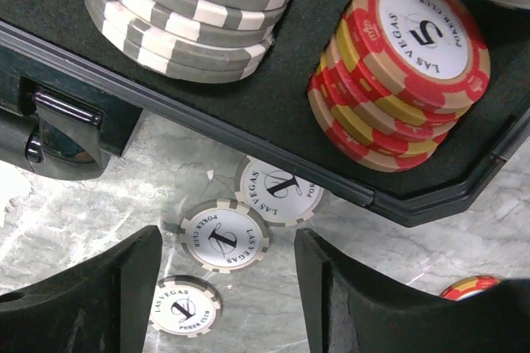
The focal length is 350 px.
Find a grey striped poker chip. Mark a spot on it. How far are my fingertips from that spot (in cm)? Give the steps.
Where the fingertips would meet: at (227, 236), depth ~ 14.9 cm
Grey striped poker chip: at (193, 54), depth ~ 6.4 cm
Forward = object depth - fingertip depth = 6.4 - 14.9 = -8.5 cm
Right of the fingertips ~ -0.3 cm
Down from the fingertips ~ -4.4 cm
Total distance = sqrt(forward**2 + right**2 + down**2) = sqrt((-8.5)**2 + (-0.3)**2 + (-4.4)**2) = 9.6 cm
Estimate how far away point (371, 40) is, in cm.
7.3
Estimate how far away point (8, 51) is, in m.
0.077
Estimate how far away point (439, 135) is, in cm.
8.3
